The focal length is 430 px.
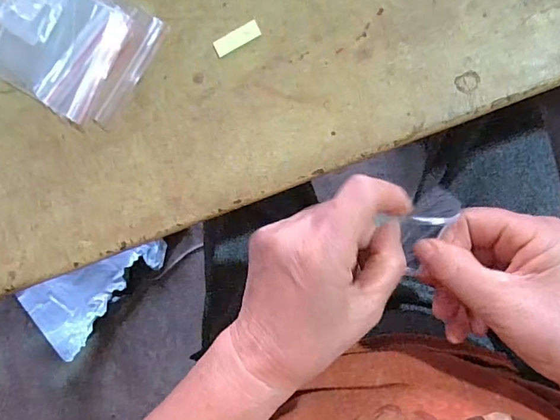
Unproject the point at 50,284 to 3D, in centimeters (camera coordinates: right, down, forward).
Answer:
(-56.0, 18.1, 103.7)

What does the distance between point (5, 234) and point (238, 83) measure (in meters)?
0.176

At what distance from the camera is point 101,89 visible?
260mm

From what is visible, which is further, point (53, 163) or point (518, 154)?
point (518, 154)

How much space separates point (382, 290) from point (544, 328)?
7.9 centimetres

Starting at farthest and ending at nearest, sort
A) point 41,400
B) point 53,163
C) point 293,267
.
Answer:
point 41,400, point 53,163, point 293,267

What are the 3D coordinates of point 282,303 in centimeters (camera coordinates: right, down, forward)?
(0.1, 4.9, 22.2)

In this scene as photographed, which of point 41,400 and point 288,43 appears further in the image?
point 41,400

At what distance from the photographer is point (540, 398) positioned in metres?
0.261

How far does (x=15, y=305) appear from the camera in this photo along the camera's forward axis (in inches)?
40.15

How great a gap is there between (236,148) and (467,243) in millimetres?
144

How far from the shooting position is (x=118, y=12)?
25.7 centimetres

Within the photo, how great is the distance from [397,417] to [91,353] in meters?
0.968

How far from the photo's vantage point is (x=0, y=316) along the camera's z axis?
1016mm

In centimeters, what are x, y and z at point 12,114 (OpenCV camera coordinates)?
(-16.9, -6.0, 26.8)

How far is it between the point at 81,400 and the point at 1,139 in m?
0.994

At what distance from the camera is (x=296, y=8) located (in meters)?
0.245

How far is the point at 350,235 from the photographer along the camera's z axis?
0.692 feet

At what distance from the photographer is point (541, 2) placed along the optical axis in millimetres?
227

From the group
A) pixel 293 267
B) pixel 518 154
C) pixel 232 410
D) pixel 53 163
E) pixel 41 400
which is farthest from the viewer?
pixel 41 400

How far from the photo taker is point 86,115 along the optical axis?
263 millimetres

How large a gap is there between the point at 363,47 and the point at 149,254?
2.879 ft

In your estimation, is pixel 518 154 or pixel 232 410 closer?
pixel 232 410
